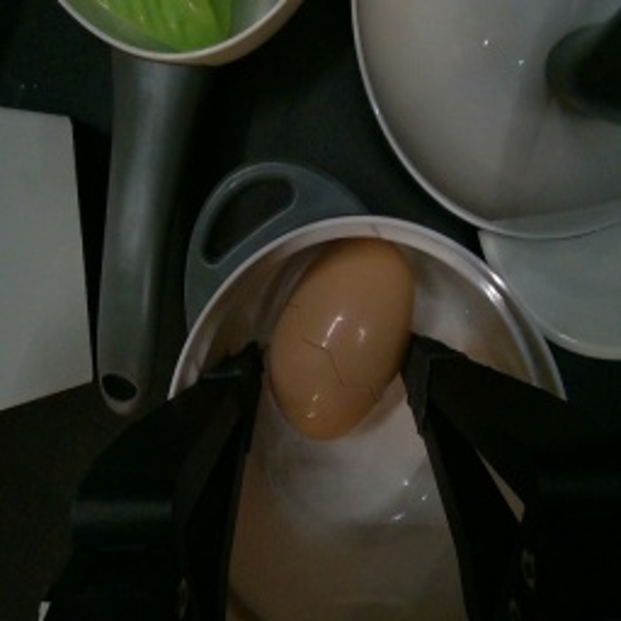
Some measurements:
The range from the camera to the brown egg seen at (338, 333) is 0.119 m.
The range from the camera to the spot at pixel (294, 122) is 0.140 m.
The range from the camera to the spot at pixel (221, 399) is 0.102 m.
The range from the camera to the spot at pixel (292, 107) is 0.140 m.
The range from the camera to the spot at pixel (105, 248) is 0.126 m.
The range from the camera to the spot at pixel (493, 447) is 0.084 m.
